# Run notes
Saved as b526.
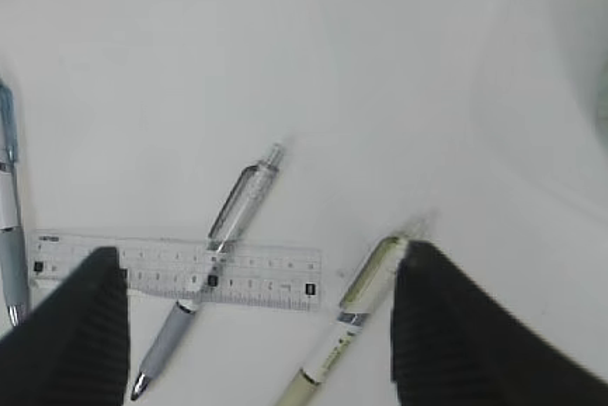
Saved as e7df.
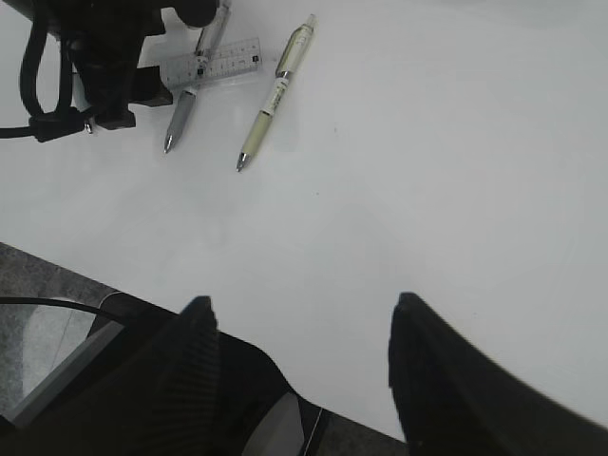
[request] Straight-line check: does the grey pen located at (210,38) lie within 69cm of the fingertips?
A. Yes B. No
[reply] A
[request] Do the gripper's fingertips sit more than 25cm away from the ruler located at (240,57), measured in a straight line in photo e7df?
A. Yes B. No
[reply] A
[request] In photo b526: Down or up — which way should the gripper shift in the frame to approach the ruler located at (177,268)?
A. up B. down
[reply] B
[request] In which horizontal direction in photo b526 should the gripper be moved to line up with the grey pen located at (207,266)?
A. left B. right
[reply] A
